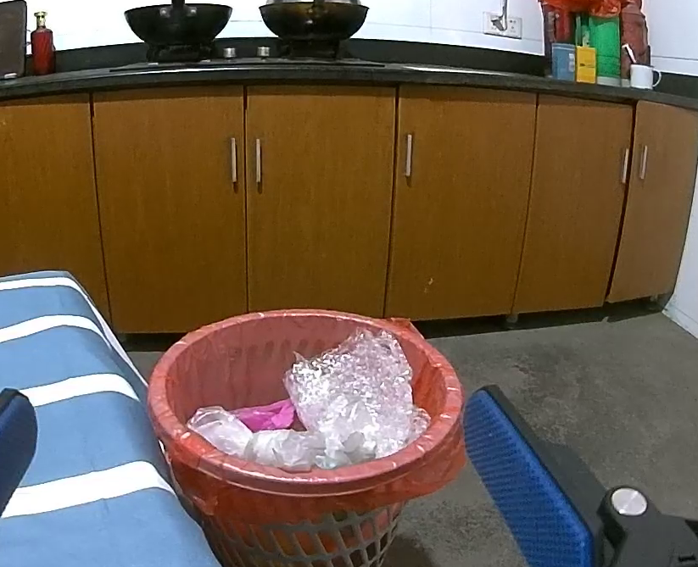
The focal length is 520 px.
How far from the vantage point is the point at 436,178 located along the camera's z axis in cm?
134.8

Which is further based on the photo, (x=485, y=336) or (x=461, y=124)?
(x=485, y=336)

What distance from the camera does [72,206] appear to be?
117.6 centimetres

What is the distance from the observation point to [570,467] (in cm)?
9.3

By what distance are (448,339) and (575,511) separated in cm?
150.0

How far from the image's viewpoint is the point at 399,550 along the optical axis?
0.833 meters

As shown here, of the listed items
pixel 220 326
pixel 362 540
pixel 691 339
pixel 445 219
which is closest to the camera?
pixel 362 540

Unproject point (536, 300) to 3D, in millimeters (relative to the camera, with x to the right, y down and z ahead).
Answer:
(596, 59, 1576)

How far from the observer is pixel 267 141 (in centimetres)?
122.3

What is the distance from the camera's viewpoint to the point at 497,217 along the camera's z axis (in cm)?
142.9

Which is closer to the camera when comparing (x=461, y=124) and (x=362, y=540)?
(x=362, y=540)

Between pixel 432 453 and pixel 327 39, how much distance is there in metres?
1.297

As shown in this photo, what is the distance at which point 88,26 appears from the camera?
146.7cm

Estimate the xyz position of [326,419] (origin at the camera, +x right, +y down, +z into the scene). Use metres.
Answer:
(-0.018, 0.128, 0.480)

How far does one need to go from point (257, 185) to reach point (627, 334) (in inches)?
51.12

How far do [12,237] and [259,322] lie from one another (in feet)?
3.272

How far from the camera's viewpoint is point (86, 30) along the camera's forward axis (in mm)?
1468

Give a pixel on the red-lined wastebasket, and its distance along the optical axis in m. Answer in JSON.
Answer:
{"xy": [306, 499], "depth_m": 0.351}
